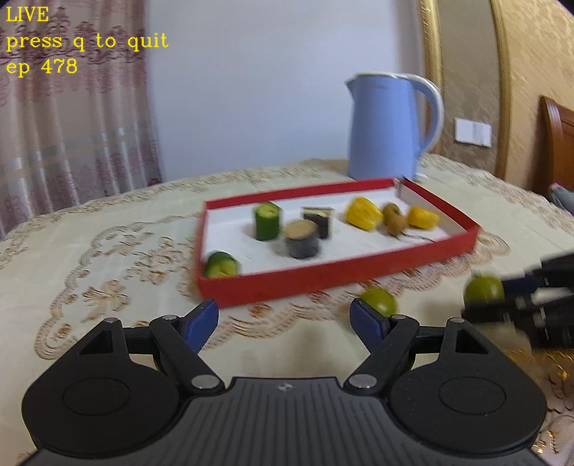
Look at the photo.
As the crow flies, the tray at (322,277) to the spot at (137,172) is 125.5 cm.
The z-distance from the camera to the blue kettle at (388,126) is 46.4 cm.
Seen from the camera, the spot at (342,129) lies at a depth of 105.5 cm.
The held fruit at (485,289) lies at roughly 15.1 cm from the camera.
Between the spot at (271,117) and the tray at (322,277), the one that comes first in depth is the tray at (322,277).
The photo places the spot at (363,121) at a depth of 48.4 cm.
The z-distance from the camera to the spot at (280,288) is 22.5 cm.
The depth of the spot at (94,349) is 7.0 cm.
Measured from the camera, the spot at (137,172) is 115.8 cm away.
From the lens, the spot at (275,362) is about 17.4 cm away.
